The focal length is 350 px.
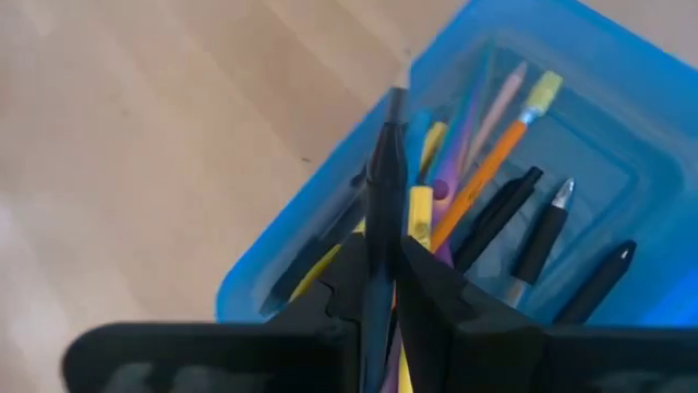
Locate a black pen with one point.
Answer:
(384, 164)

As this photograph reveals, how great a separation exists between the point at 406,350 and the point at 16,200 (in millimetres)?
302

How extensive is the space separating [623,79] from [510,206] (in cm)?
8.0

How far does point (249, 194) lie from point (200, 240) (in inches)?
1.66

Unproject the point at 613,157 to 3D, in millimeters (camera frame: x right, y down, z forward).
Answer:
(127, -18, 168)

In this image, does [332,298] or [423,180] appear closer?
[332,298]

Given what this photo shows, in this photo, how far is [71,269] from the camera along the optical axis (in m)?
0.234

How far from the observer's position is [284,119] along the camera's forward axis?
213 mm

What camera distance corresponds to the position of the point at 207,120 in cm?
22.4

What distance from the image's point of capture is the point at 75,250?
235mm

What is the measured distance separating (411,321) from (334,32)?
7.21 inches

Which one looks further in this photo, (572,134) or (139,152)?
(139,152)

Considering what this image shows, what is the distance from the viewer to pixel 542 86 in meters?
0.166

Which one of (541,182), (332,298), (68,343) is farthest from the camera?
(68,343)

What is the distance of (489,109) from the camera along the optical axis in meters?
0.168

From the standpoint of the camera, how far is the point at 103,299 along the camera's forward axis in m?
0.226

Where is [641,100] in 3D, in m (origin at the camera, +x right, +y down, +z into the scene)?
(0.138, -0.045, 0.164)

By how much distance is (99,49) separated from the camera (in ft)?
0.822
